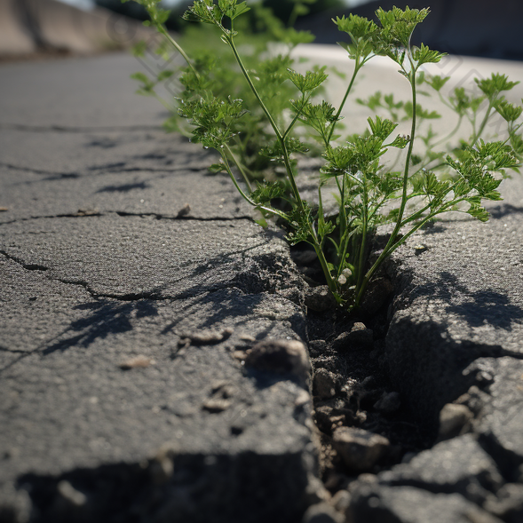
> Say how far the spot at pixel (x=365, y=336) is from the small pebble at (x=281, y=358). No need to be exact.
Roughly 4 in in a straight line.
> Say how far the spot at pixel (x=43, y=421) is from the spot at pixel (x=146, y=372). No need to be exact.
Roughly 2 in in a straight line.
> How far from the camera would you say the spot at pixel (x=365, y=336) is? No need to be exact.
The depth is 20 in.
> From where this photo was taken, how far away is the small pebble at (x=281, y=358)? No need to be exact.
The depth is 17 in.
> distance camera the spot at pixel (x=146, y=372)
No need to be exact.
Approximately 17 in.
